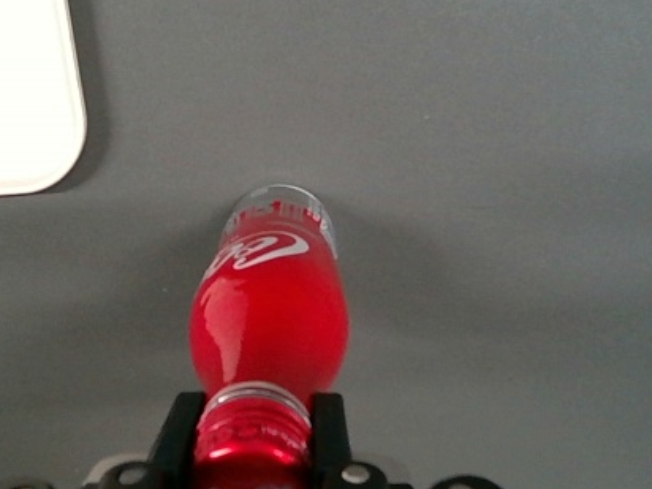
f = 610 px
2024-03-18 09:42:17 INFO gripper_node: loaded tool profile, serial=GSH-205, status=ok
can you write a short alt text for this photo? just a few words red bottle between black gripper fingers
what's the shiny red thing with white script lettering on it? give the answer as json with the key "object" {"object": "bottle"}
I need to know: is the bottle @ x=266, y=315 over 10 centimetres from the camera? yes
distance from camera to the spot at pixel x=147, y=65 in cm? ~27 centimetres
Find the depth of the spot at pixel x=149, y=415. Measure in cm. ~32 centimetres
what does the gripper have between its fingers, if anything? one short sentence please the gripper has the neck of a red bottle between its black fingers.
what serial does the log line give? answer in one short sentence the serial in the log is GSH-205.
